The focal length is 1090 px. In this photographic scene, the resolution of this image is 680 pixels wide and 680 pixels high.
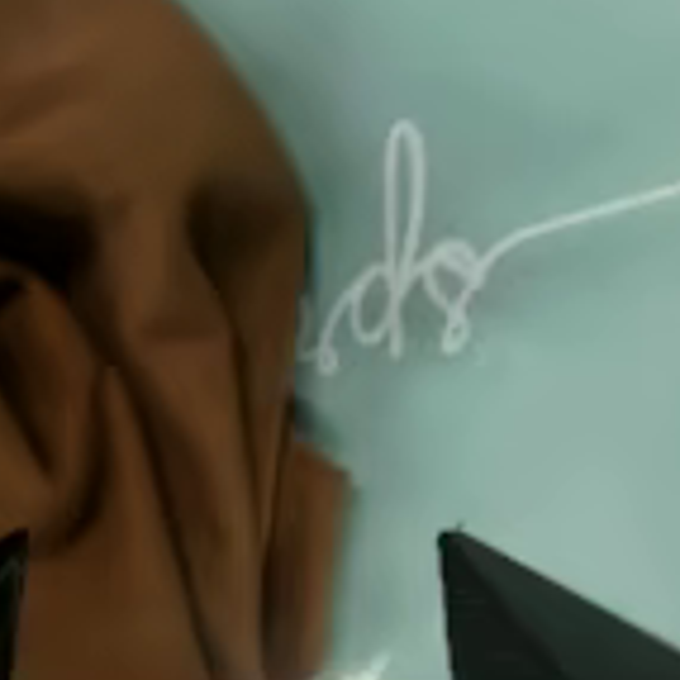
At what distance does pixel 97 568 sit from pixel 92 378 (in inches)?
1.58

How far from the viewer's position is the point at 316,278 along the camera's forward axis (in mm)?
215

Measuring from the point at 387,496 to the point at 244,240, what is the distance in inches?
2.33

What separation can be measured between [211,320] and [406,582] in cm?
6.7

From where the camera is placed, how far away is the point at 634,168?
0.612 feet

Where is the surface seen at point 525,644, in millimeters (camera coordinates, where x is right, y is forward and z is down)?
(26, 160, 44)

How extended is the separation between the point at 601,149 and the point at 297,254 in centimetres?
6.1

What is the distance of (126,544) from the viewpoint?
0.225m

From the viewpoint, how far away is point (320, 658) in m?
0.238

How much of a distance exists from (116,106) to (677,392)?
0.117 metres

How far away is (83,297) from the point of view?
22.7 centimetres

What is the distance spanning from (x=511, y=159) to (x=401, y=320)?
3.7cm

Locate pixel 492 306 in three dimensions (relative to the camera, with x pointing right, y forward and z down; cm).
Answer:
(2.7, 20.1, -0.6)

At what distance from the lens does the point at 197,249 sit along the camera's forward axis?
0.221 m

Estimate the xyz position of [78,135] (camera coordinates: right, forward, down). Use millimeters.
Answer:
(-53, 216, -41)

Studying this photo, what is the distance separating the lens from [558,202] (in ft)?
0.631

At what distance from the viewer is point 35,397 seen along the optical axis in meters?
0.228

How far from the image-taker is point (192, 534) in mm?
230
